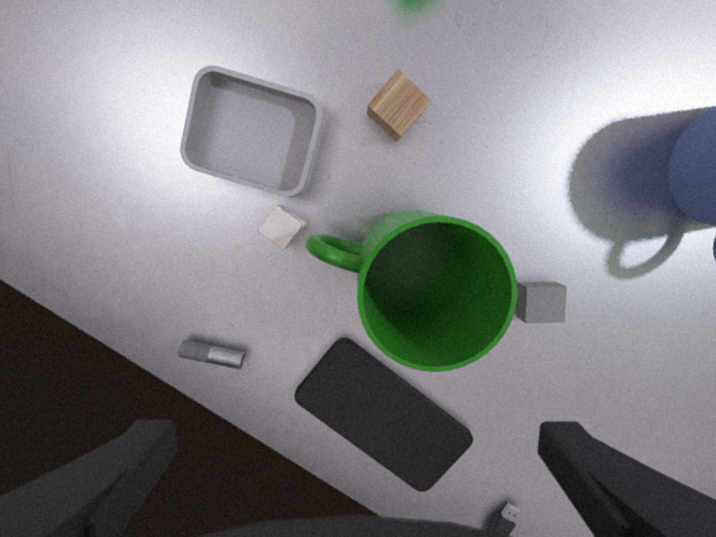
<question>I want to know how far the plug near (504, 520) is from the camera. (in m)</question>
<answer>0.343 m</answer>
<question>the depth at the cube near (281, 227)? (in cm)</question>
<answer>28.6 cm</answer>
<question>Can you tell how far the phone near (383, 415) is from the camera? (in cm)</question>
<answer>32.8 cm</answer>
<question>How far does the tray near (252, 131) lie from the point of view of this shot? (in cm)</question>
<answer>29.4 cm</answer>
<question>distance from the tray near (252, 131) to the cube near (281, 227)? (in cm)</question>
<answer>7.6 cm</answer>
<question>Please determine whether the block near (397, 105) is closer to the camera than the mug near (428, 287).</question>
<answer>Yes</answer>
